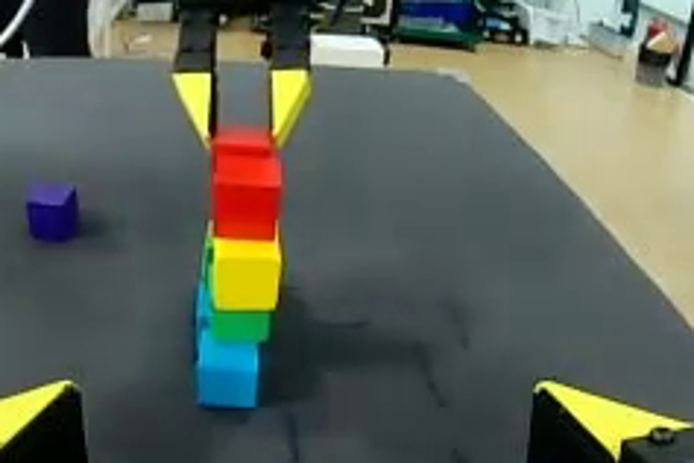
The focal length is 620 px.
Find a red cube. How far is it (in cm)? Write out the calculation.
Pixel: (247, 183)
Opposite edges: (248, 156), (248, 238)
Size in the image = 238 - 156 = 82 px
Physical size: about 3.8 cm
Distance = focal length * physical size / size in the image = 620 * 3.8 / 82 = 28.7 cm
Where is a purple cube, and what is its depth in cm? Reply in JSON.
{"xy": [54, 197], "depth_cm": 41.5}
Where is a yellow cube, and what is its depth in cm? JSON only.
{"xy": [247, 268], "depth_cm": 28.0}
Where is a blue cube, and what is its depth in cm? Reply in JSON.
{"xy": [229, 364], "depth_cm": 29.4}
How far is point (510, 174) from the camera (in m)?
0.598
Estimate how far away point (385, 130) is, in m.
0.666
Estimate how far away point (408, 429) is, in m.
0.303
